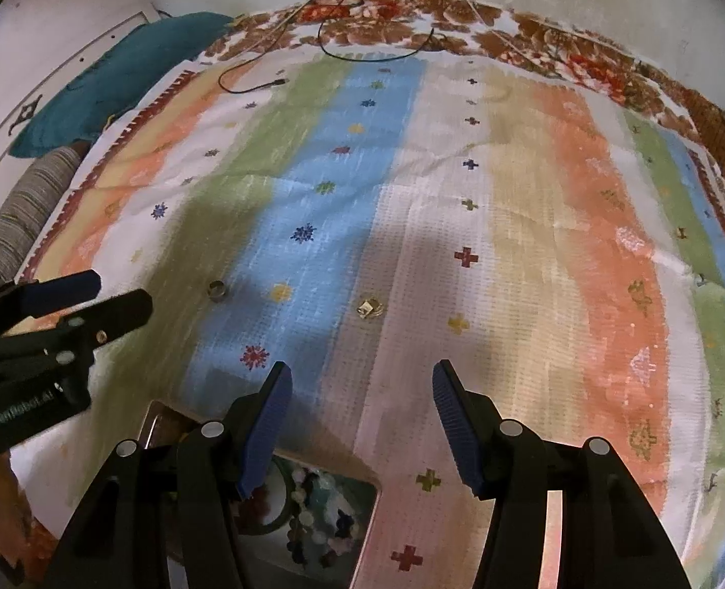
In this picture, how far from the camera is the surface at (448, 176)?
Close to 28.5 cm.
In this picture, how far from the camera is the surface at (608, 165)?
Close to 30.1 cm.
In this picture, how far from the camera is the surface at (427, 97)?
Close to 37.0 cm.
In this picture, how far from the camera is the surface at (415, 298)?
Close to 23.2 cm.
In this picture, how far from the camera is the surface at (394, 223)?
Close to 26.5 cm.
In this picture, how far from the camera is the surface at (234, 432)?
Close to 7.7 cm.
